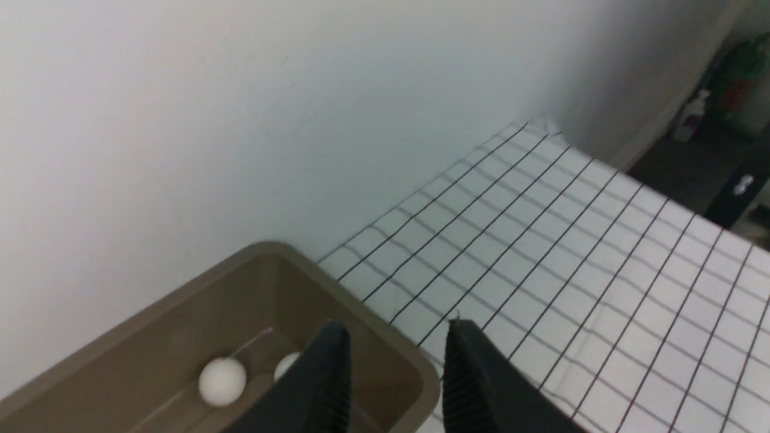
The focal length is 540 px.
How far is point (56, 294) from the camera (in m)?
0.387
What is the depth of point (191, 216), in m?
0.440
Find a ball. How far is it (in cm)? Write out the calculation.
Location: (223, 374)
Endpoints: (222, 358), (222, 406)
Size in pixels = 406 - 358 = 48 px
Actual size ≈ 4.1 cm
Depth = focal length * actual size / size in pixels = 540 * 4.1 / 48 = 46.1 cm
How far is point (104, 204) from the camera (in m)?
0.376
